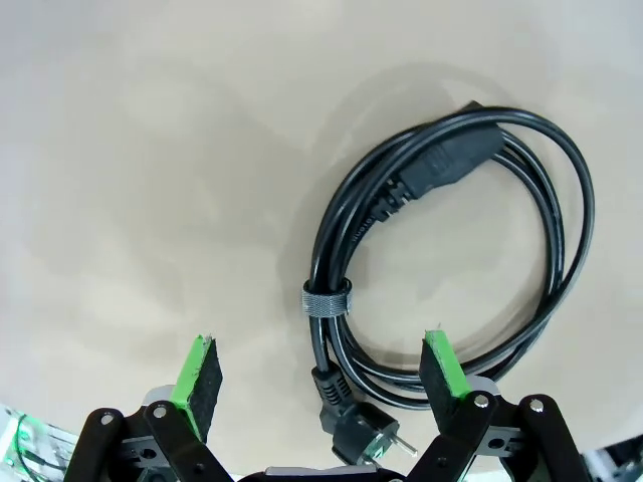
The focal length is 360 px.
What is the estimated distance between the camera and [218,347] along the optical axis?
0.174 metres

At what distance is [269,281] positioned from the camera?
16.3 cm

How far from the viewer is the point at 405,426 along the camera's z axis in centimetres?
21.1

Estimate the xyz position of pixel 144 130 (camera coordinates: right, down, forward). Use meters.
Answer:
(-0.072, -0.048, 0.132)

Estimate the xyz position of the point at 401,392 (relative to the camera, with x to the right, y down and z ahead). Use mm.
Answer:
(47, 83, 195)

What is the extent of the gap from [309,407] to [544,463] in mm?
148

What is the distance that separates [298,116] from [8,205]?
0.497 ft

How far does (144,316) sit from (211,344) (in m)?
0.056

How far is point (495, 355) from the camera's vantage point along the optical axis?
0.597 feet

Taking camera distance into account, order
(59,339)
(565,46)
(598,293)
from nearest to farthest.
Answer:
1. (565,46)
2. (59,339)
3. (598,293)

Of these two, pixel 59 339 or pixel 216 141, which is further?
pixel 59 339

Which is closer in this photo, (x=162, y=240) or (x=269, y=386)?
(x=162, y=240)

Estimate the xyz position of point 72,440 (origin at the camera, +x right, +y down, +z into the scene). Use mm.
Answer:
(-365, 285, 393)

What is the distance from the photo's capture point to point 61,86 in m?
0.119

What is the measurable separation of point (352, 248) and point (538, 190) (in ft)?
0.328

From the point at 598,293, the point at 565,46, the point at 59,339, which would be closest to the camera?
the point at 565,46

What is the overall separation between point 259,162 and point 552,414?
13.7 centimetres

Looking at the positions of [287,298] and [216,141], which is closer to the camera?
[216,141]

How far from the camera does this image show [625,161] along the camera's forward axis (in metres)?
0.160

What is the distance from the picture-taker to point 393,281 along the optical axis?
0.170 metres

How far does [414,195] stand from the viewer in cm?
13.3

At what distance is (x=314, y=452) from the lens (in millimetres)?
212

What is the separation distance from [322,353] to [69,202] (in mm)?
136
